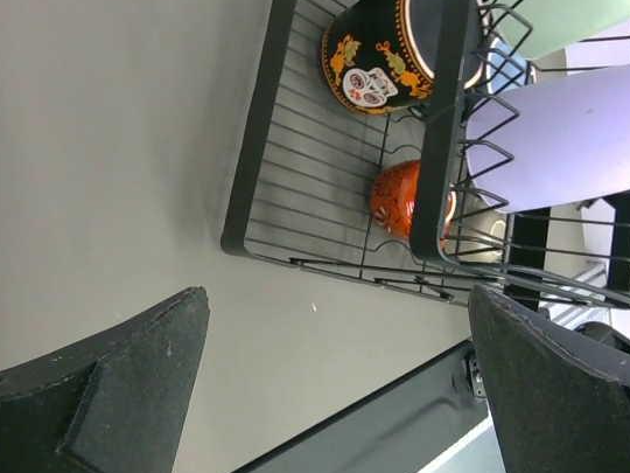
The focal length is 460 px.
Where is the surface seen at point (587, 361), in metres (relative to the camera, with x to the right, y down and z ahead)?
(0.050, 0.023, 0.082)

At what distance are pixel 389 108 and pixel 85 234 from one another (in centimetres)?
27.6

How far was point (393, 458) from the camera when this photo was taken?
517 mm

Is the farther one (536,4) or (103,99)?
(103,99)

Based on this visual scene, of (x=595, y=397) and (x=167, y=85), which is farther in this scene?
(x=167, y=85)

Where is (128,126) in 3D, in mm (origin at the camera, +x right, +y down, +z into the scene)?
(-144, -85, 357)

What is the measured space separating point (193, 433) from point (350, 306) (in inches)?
7.60

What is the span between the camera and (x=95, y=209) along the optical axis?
34.5 cm

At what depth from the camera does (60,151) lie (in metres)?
0.332

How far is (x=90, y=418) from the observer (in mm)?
83

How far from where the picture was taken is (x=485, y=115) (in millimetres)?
265

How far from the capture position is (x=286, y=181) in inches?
16.65

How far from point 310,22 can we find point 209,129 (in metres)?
0.148

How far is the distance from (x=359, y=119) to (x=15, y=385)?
0.425 metres

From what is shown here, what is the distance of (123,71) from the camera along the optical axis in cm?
35.4

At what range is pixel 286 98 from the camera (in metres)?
0.421

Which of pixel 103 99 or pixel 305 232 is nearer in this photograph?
pixel 103 99
